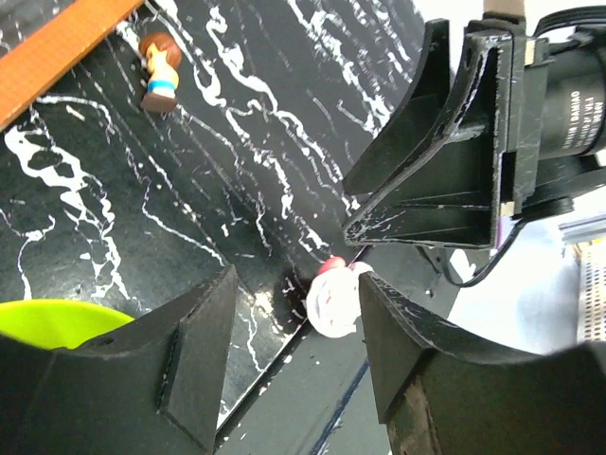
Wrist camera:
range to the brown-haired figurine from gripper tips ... 0.192 m
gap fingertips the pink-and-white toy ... 0.112 m
